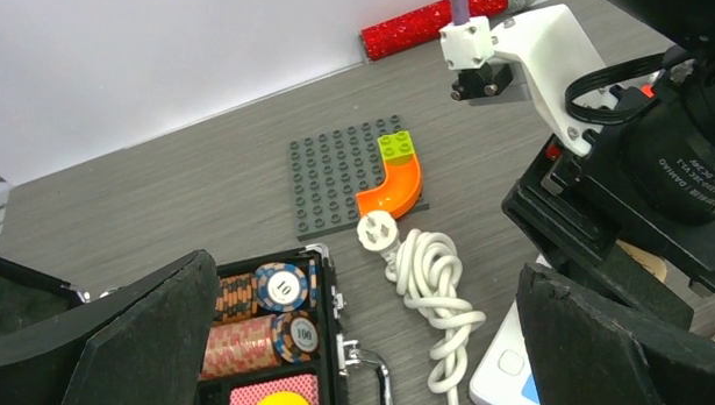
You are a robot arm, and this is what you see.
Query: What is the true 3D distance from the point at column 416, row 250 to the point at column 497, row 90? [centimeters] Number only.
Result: 19.0
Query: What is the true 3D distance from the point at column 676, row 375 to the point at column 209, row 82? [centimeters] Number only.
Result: 61.6
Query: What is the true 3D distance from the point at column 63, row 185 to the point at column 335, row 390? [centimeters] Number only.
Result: 44.8
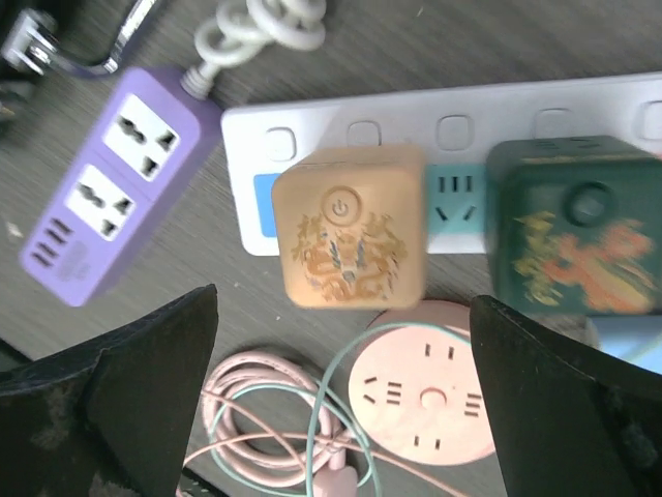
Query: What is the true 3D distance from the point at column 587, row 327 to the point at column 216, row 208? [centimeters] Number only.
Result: 22.8
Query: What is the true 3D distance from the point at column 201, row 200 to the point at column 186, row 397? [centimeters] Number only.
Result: 17.3
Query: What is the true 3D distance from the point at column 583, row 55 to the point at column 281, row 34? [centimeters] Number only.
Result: 14.0
